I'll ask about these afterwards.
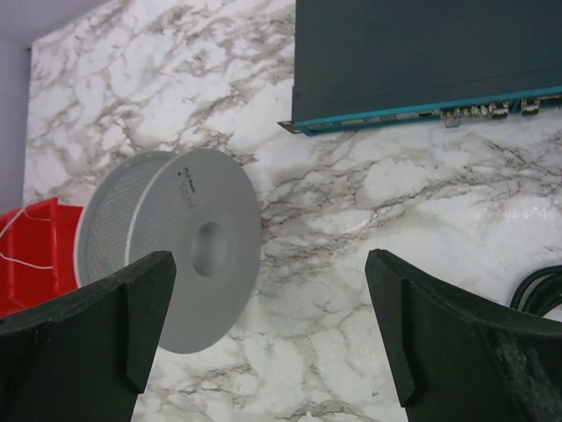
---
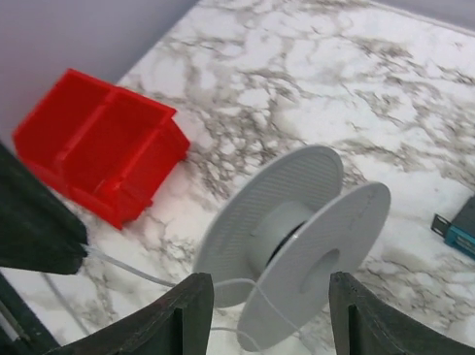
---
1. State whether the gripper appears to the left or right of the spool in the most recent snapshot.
left
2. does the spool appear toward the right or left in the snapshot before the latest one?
left
